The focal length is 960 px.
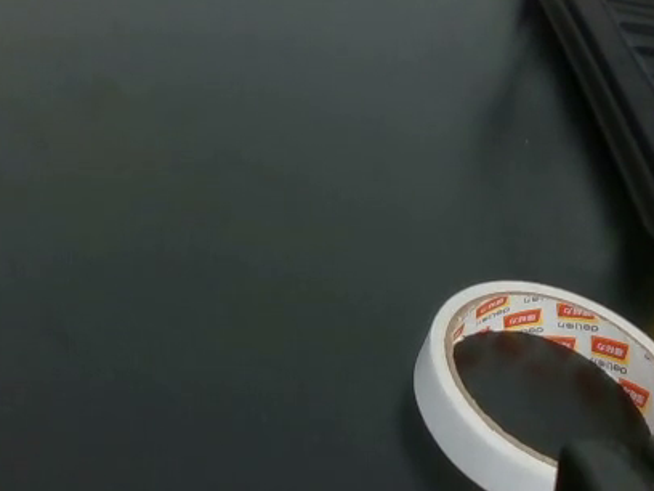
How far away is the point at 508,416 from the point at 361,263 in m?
0.085

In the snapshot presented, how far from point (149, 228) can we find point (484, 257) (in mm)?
139

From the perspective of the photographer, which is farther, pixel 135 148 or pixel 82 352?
pixel 135 148

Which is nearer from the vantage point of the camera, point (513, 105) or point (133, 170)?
point (133, 170)

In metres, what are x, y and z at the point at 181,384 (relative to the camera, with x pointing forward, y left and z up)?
(0.312, 0.047, -0.045)

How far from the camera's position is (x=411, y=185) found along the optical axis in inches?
17.20

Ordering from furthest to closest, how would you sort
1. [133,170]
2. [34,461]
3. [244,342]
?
[133,170], [244,342], [34,461]

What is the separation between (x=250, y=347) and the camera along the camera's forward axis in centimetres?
33.3

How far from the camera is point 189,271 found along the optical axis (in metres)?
0.357

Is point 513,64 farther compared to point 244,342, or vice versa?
point 513,64

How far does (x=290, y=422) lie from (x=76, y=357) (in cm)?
7.3

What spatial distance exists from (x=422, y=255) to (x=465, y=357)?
58 mm

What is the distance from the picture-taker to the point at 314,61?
0.506m

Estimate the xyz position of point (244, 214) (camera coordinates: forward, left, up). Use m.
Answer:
(0.391, 0.033, 0.013)

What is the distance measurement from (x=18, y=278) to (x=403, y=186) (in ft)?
0.585

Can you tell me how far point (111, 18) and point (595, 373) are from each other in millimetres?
294

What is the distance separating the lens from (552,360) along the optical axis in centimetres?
36.5

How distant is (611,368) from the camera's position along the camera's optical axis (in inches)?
14.38

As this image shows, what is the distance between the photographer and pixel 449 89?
0.516 metres

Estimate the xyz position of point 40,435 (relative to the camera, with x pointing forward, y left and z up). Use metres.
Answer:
(0.284, 0.085, -0.057)

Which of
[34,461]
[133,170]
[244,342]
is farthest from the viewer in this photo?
[133,170]

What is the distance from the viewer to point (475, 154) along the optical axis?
0.471 m

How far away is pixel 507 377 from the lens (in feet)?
1.154
